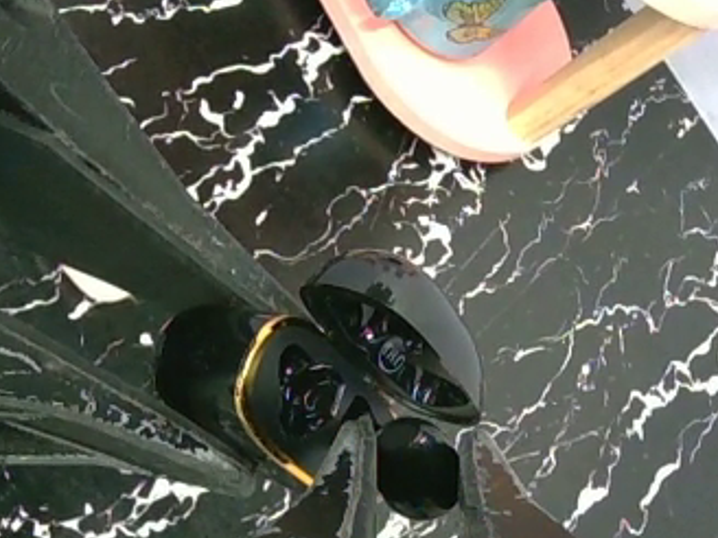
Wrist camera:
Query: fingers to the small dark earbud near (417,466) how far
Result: 0.9 centimeters
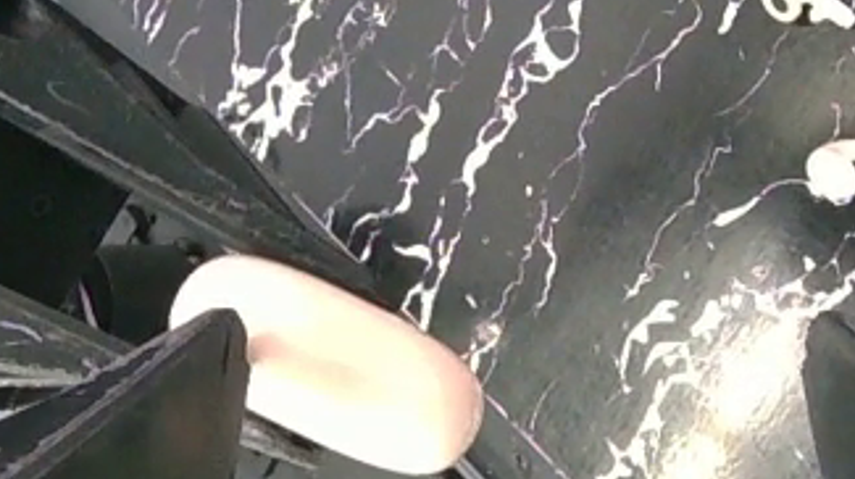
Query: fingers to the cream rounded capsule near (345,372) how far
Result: 3.1 centimeters
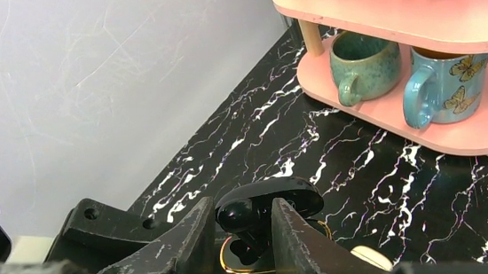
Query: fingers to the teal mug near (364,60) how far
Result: 41.0 centimeters
